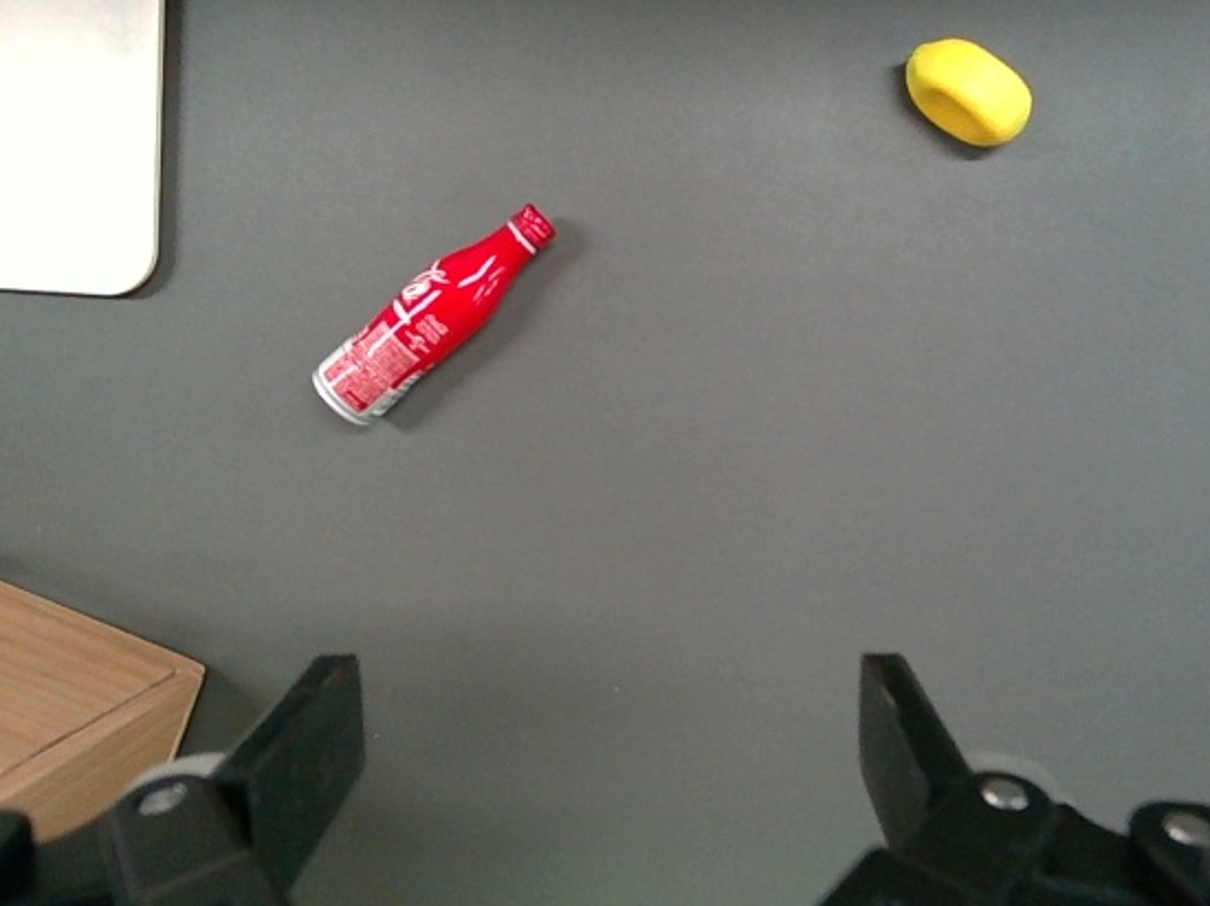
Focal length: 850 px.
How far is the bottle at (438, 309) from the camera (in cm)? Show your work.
True span ≈ 19.0 cm
Endpoints: (333, 407), (542, 215)
Span in the image = √((542 - 333)² + (407 - 215)²) = 284 px
Distance from the camera = focal length × true span / span in the image = 850 × 19.0 / 284 = 56.9 cm
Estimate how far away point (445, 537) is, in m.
0.601
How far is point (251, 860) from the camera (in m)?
0.081
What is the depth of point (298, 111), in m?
0.595
